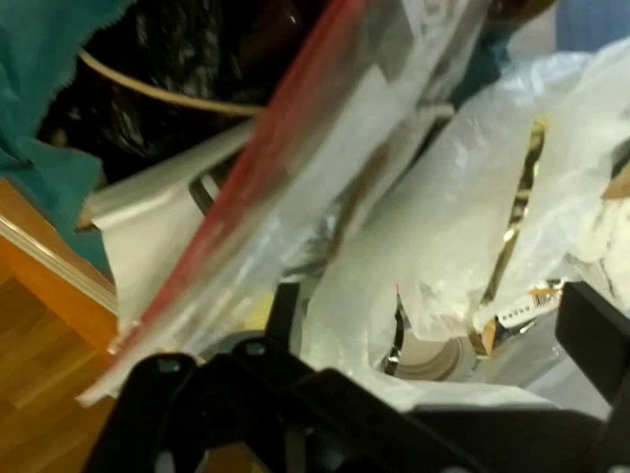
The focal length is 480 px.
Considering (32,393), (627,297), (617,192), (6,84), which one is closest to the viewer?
(6,84)

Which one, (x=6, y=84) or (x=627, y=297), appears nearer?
(x=6, y=84)

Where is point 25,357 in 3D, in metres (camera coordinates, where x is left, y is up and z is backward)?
(0.838, -0.351, -1.451)

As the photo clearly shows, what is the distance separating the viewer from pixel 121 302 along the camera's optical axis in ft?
0.824

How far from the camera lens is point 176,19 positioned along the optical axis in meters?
0.255

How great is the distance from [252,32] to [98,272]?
167 mm

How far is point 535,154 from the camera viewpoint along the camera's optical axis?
8.87 inches

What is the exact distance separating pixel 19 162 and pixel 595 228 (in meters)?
0.362

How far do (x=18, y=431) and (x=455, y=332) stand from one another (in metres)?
1.719

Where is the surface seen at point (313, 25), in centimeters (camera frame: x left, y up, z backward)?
(0.1, 11.1, -25.6)

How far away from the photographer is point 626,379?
0.304ft

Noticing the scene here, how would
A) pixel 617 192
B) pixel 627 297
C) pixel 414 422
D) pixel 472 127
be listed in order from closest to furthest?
pixel 414 422 < pixel 472 127 < pixel 617 192 < pixel 627 297

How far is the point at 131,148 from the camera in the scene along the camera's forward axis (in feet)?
0.863

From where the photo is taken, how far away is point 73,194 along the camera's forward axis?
262 mm

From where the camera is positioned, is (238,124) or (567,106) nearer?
(567,106)

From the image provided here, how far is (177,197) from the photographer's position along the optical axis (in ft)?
0.766

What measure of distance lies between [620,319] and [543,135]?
0.127 metres

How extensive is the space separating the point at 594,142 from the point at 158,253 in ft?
0.741

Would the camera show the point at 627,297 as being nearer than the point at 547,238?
No

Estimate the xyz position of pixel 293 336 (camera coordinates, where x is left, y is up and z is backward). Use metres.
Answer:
(0.006, -0.027, -0.130)

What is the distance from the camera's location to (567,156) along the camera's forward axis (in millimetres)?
233

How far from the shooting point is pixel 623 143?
25.1cm

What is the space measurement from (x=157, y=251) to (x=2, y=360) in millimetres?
1507
